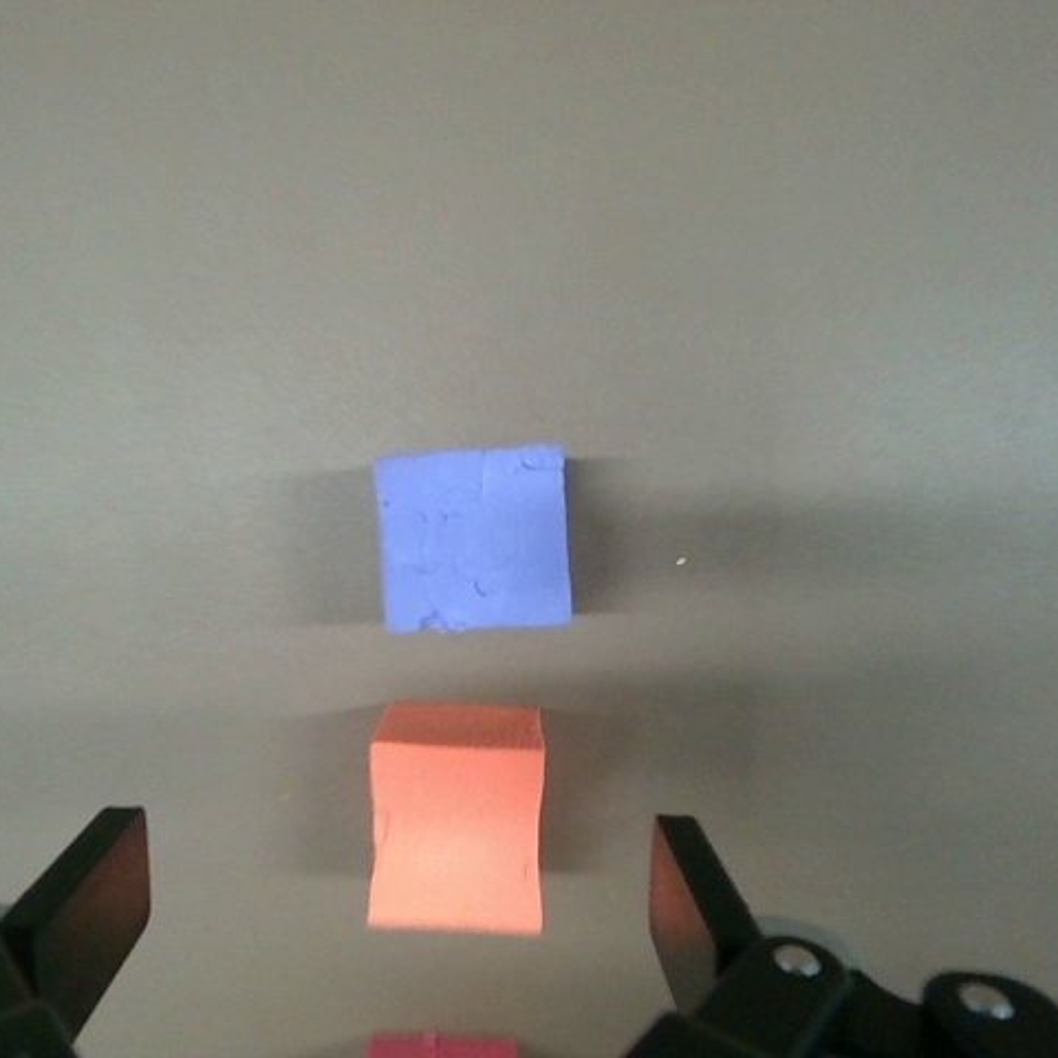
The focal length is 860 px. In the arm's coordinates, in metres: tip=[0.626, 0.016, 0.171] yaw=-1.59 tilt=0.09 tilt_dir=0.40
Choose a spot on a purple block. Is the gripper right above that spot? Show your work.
Purple block: pixel (474, 549)
Going straight down, the gripper lands at: (445, 692)
Gap right in the image: about 0.014 m
Gap up in the image: about 0.057 m
Image right, in the arm's axes = (cos(yaw), sin(yaw)) = (cos(-1.59), sin(-1.59)) = (-0.019, -1.000)
Image up, in the arm's axes = (-sin(yaw), cos(yaw)) = (1.000, -0.019)
Move = gap right * image right + gap up * image up = 0.014 * (-0.019, -1.000) + 0.057 * (1.000, -0.019) = (0.057, -0.015) m
Target = tip + move = (0.626, 0.016) + (0.057, -0.015) = (0.683, 0.001) m
Length of the move = sqrt(0.057^2 + (-0.015)^2) = 0.059 m
Lined up (within 0.02 m)? 0.059 >= 0.02, so no
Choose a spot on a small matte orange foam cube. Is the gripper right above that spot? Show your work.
Small matte orange foam cube: pixel (455, 770)
Going straight down, the gripper lands at: (445, 692)
Gap right in the image: about 0.005 m
Gap up in the image: about -0.016 m
Image right, in the arm's axes = (cos(yaw), sin(yaw)) = (cos(-1.59), sin(-1.59)) = (-0.019, -1.000)
Image up, in the arm's axes = (-sin(yaw), cos(yaw)) = (1.000, -0.019)
Move = gap right * image right + gap up * image up = 0.005 * (-0.019, -1.000) + (-0.016) * (1.000, -0.019) = (-0.016, -0.005) m
Target = tip + move = (0.626, 0.016) + (-0.016, -0.005) = (0.610, 0.011) m
Length of the move = sqrt((-0.016)^2 + (-0.005)^2) = 0.017 m
Lined up (within 0.02 m)? 0.017 < 0.02, so yes
